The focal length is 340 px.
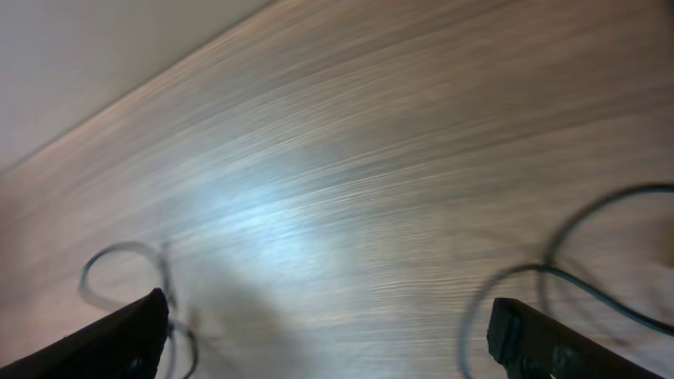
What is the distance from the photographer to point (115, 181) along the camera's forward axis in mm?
543

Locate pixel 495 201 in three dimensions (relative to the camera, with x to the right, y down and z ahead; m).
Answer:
(0.147, 0.012, 0.310)

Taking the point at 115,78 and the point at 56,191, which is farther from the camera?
the point at 56,191

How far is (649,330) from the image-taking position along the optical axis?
0.264 metres

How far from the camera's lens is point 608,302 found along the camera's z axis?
0.275 m

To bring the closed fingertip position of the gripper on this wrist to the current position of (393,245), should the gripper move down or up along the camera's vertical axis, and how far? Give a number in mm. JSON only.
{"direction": "down", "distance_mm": 24}

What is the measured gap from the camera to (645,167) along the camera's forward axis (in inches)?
10.38

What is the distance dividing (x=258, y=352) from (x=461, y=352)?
0.801 feet

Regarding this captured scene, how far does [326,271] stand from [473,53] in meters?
0.267

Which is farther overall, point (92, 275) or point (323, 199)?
point (92, 275)

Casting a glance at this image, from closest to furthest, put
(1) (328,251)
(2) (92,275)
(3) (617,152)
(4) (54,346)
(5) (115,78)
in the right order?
1. (4) (54,346)
2. (3) (617,152)
3. (1) (328,251)
4. (5) (115,78)
5. (2) (92,275)

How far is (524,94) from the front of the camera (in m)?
0.298

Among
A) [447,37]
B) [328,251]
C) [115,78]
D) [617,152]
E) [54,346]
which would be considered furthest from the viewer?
[115,78]

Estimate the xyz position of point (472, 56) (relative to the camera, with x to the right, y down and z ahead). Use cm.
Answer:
(12.9, -12.3, 31.5)

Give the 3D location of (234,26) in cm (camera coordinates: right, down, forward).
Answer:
(-12.7, -20.7, 43.5)

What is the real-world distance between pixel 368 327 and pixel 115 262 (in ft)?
1.414

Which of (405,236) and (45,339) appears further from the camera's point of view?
(45,339)

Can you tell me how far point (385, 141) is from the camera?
1.156 feet

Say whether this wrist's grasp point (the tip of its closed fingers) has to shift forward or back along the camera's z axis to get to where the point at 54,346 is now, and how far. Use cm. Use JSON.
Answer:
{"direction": "back", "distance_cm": 3.1}

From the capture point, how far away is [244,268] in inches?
17.05

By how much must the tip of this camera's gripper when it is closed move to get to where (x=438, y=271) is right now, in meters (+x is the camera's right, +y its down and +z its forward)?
(0.102, 0.045, 0.237)

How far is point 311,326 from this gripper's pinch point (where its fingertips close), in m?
0.325

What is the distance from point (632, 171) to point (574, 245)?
0.073m

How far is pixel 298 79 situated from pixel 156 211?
0.293m

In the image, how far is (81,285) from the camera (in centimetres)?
58.7

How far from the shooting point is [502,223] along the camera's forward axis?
30.7 cm

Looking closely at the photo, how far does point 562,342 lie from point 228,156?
0.423 meters
